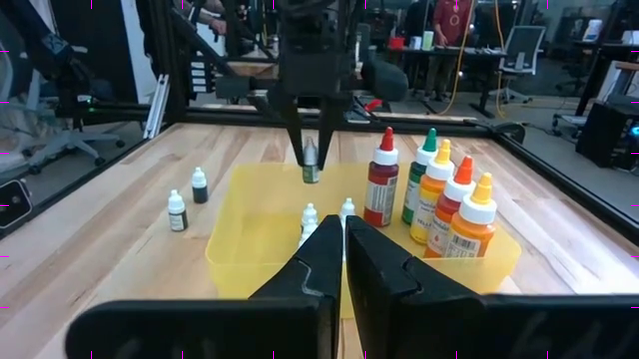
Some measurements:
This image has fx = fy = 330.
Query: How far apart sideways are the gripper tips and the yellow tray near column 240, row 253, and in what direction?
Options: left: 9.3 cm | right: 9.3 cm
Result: left: 9.3 cm
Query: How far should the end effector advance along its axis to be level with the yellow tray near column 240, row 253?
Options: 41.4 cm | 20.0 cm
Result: 20.0 cm
